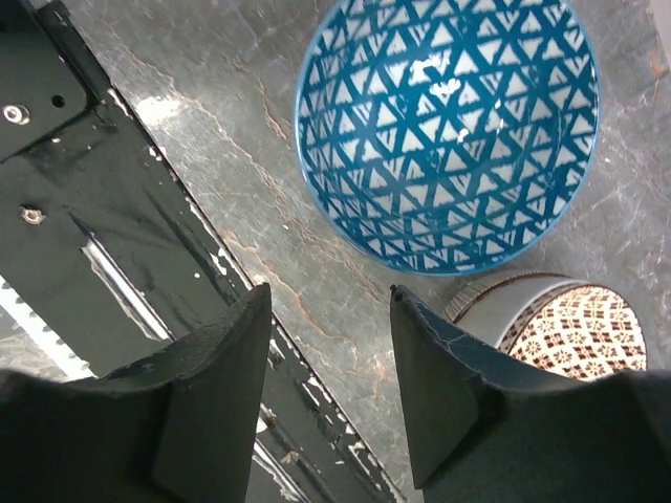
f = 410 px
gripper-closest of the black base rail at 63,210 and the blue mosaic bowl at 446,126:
the blue mosaic bowl
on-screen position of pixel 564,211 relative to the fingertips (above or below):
above
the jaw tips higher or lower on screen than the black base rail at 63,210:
lower
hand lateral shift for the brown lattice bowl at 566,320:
5 inches right
